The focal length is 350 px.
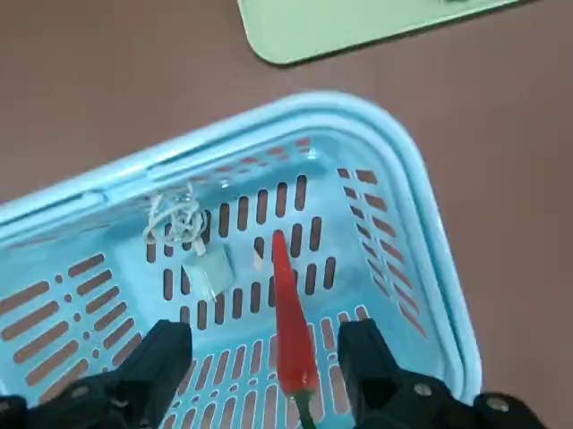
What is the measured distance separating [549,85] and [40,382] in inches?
20.61

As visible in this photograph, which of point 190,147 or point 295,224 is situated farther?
point 295,224

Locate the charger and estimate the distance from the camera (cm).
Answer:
(210,270), 35.1 cm

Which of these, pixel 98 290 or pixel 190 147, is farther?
pixel 98 290

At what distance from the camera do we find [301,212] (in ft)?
1.23

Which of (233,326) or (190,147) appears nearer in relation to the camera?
(190,147)

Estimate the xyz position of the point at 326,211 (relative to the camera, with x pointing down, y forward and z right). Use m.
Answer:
(-0.007, 0.373, 0.040)

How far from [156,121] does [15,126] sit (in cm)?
15.1

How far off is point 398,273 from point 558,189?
0.24m

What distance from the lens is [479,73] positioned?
1.122 feet

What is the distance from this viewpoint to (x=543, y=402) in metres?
0.41

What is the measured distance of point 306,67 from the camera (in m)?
0.34

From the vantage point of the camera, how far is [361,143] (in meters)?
0.19

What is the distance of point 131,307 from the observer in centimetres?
38.0

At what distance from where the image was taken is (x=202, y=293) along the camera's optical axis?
354 mm

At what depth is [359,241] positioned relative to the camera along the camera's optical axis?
1.188ft

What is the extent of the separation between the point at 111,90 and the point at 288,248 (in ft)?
0.81

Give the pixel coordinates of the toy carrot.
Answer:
(295, 340)

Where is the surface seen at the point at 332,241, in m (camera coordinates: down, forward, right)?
(0.026, 0.379, 0.047)
